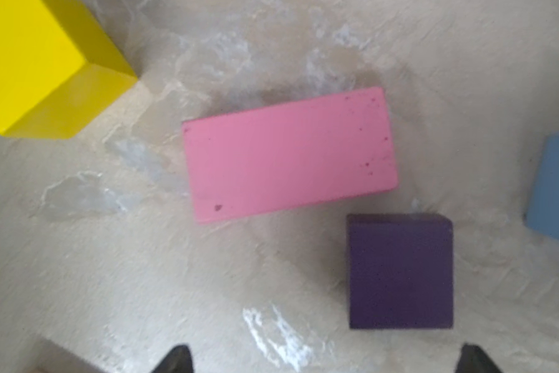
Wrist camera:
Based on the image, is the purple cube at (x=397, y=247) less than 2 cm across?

No.

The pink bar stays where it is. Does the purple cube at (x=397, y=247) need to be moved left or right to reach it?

Left.

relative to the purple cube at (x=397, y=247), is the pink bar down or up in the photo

Up.

